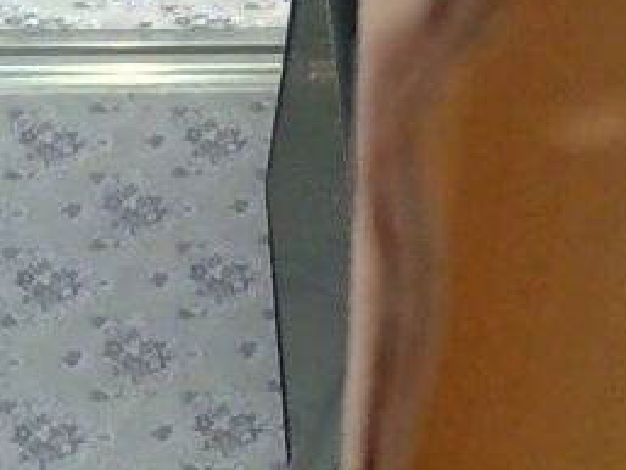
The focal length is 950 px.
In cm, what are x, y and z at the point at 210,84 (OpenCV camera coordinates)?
(-8.4, -12.5, 79.2)

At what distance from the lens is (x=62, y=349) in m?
0.718

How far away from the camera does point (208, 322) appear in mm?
734

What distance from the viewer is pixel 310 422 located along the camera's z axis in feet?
1.499

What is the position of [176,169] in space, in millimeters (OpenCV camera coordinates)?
(-109, -53, 771)

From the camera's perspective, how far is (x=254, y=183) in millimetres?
773

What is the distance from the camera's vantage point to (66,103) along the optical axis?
778mm

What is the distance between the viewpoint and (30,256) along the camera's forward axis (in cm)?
73.6

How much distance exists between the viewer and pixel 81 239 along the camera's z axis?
2.445ft

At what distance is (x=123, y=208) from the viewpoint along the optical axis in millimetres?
756

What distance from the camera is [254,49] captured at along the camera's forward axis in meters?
0.784
